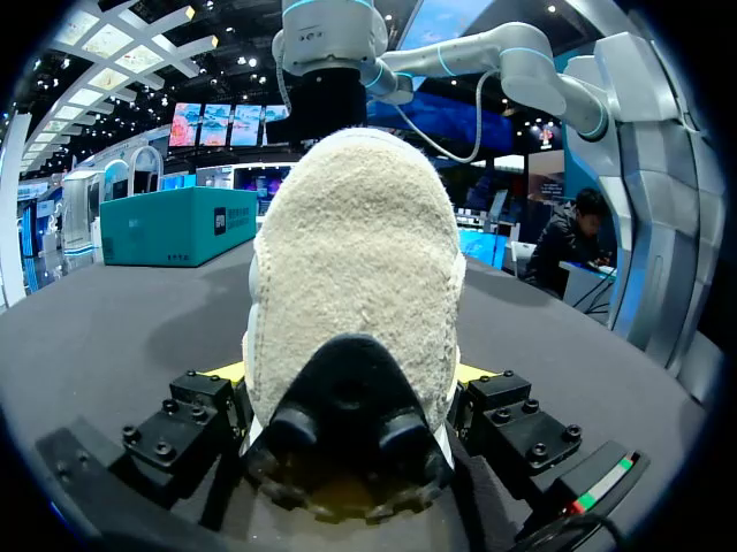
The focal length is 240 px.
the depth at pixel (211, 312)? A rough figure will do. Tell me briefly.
I'd say 214 mm.
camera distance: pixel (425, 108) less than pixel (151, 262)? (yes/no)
no
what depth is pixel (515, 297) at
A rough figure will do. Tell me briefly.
Close to 311 mm.
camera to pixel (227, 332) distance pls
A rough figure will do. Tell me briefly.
Depth: 183 mm.
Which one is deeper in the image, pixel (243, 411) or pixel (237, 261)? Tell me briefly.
Pixel (237, 261), it's more distant.
